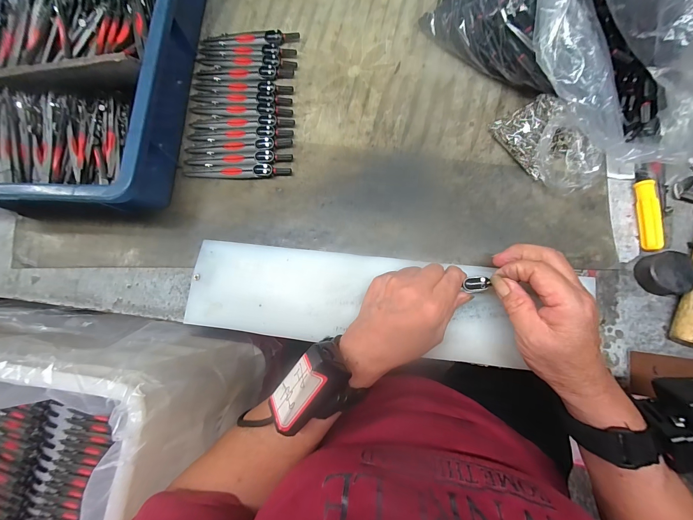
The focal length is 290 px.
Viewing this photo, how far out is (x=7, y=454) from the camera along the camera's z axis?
45.5cm

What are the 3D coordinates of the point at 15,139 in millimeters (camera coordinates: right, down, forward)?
(-360, -130, 320)

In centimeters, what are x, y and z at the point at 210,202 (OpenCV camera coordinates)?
(-15.9, -6.7, 34.4)

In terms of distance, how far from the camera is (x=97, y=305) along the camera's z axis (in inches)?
13.18

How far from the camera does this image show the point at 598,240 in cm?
29.5

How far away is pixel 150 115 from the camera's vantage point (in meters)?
0.294

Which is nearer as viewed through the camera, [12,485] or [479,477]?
[479,477]

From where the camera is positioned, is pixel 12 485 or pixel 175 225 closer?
pixel 175 225

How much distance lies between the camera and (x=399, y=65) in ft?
1.171

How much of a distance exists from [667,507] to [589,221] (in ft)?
0.760

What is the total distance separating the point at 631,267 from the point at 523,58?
230 millimetres

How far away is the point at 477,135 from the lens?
1.079 ft

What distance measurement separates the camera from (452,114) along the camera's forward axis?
337 millimetres

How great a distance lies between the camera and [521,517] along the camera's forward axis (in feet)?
0.593

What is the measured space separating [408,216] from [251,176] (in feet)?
0.606

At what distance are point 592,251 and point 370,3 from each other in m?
0.392

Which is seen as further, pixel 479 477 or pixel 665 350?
pixel 665 350

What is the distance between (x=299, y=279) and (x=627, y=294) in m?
0.322

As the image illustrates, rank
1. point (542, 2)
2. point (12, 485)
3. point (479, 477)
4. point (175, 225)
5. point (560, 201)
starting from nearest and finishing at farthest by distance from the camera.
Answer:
point (479, 477), point (542, 2), point (560, 201), point (175, 225), point (12, 485)

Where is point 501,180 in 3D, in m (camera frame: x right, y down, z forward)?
(0.167, -0.085, 0.317)

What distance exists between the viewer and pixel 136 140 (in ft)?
0.924

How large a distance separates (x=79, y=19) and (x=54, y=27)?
0.026 m

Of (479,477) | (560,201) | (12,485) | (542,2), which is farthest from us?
(12,485)
